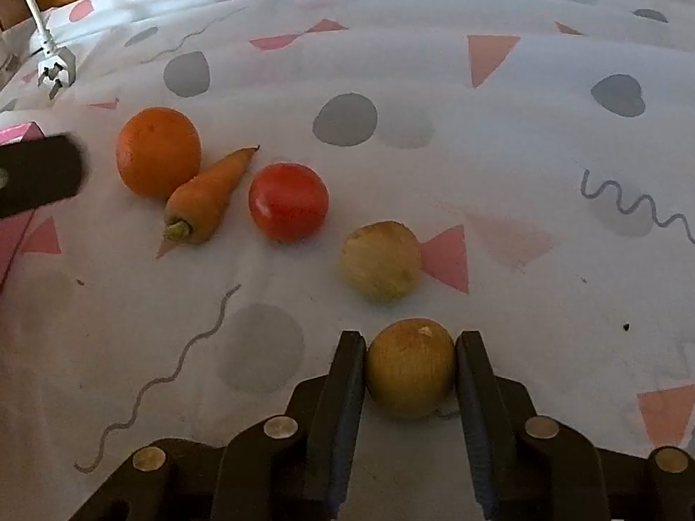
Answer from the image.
[request] To tow the carrot over to the pale round fruit at (382,261), which way should the robot drag it, left or right?
[reply] right
[request] Would the carrot sit on the left once the photo is rotated through 180 degrees?
[reply] no
[request] To shift a zoomed-in viewing window from the yellow-brown round fruit at (411,367) over to the red tomato at (287,201), would the window move right or left?
[reply] left
[request] To guard the yellow-brown round fruit at (411,367) against a sideways collision with the red tomato at (287,201), on which side of the yellow-brown round fruit at (411,367) should a bumper go, left or right?
[reply] left
